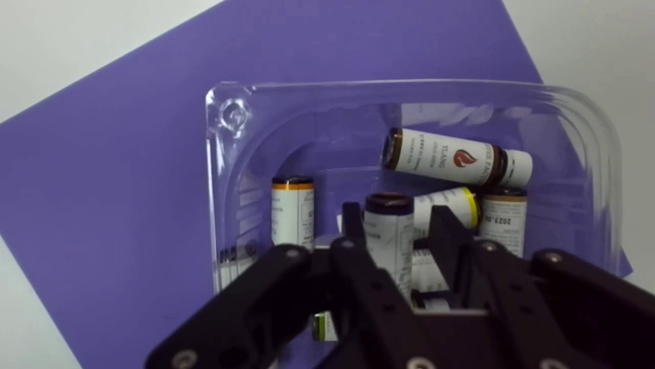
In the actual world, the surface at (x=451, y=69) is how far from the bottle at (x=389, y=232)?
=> 11.0 cm
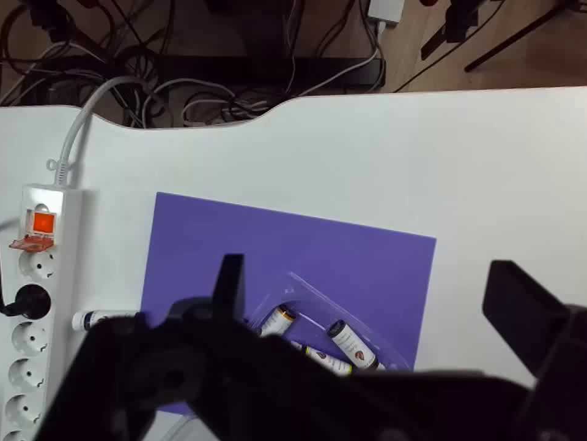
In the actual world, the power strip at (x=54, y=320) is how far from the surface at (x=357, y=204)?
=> 36.1 cm
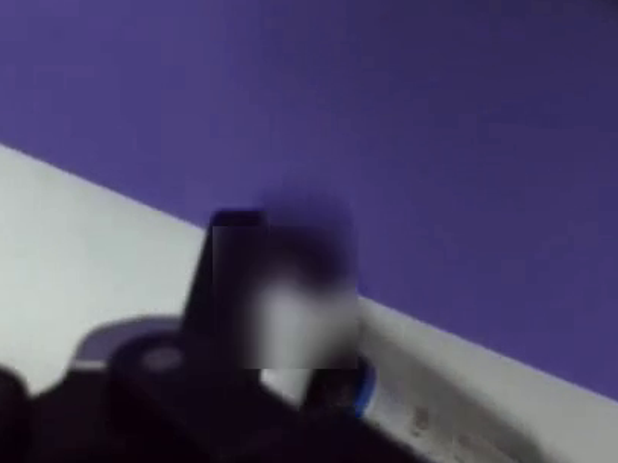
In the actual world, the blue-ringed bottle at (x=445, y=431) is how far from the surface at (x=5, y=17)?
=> 14.0 cm
